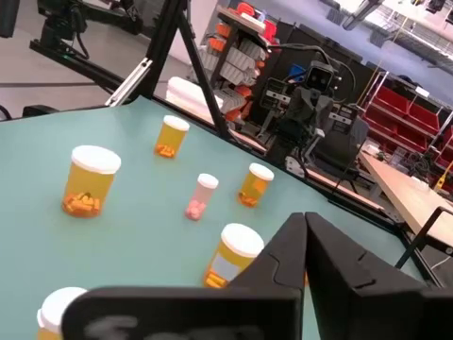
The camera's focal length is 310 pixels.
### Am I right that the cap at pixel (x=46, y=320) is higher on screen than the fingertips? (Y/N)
N.

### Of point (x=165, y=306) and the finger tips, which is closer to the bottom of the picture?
Point (x=165, y=306).

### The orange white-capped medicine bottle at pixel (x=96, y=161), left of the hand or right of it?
Left.

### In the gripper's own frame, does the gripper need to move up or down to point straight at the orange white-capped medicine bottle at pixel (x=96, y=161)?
Down.

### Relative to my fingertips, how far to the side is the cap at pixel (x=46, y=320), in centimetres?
Left 13.8 centimetres.

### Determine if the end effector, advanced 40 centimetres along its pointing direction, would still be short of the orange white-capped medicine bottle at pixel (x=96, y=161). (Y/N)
N.

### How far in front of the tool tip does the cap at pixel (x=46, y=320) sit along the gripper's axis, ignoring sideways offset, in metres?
0.033 metres.

